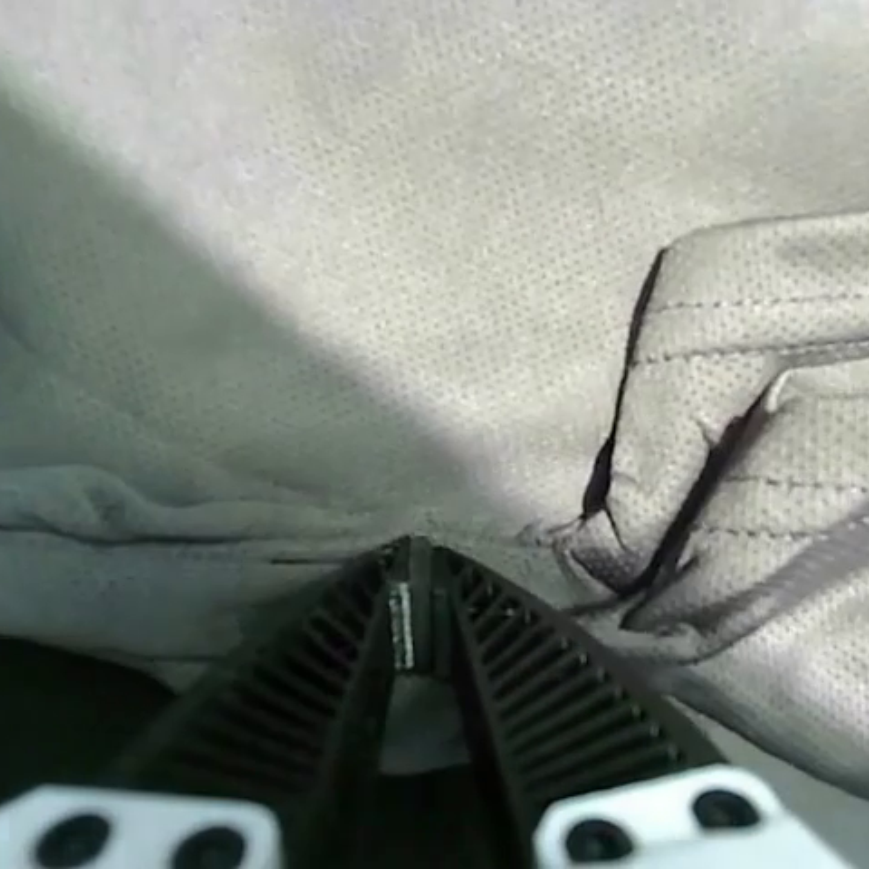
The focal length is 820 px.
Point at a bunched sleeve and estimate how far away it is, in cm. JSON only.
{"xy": [853, 491], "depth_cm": 12.3}
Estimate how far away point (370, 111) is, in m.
0.125
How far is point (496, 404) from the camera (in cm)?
13.0
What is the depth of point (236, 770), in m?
0.084
